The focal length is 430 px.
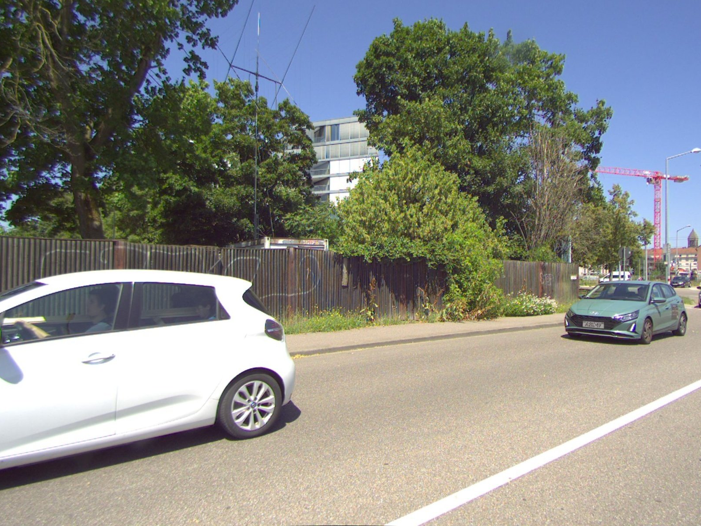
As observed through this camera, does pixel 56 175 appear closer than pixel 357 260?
No

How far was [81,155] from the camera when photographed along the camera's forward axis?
1576 cm

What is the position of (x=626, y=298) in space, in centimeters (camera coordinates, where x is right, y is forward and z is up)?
(694, 1092, -85)

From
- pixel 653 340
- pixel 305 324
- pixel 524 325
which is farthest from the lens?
pixel 524 325

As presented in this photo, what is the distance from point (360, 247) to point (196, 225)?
23461 millimetres

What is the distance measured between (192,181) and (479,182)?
17.7 meters

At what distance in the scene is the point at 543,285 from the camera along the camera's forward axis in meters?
18.7

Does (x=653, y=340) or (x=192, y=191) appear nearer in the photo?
(x=653, y=340)

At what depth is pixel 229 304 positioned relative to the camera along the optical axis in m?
4.04

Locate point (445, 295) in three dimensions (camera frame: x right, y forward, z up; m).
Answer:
(3.23, 14.72, -1.07)

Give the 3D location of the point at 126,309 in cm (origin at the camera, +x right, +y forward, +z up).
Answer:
(-205, 393, -41)

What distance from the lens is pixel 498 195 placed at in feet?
83.2

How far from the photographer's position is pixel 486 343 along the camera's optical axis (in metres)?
9.47

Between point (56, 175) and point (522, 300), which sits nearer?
point (522, 300)

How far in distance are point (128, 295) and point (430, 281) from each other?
11701mm

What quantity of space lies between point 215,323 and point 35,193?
61.7 feet

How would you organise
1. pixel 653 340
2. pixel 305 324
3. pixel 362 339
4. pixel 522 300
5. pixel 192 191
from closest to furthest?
pixel 305 324, pixel 362 339, pixel 653 340, pixel 522 300, pixel 192 191

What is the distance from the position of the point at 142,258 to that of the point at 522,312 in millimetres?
12771

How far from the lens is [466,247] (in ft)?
50.0

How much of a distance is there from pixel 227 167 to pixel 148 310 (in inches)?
1029

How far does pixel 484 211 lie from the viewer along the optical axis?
21059 millimetres

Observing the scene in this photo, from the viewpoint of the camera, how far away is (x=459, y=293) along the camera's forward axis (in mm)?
14570

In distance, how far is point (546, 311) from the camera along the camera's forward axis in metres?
16.3
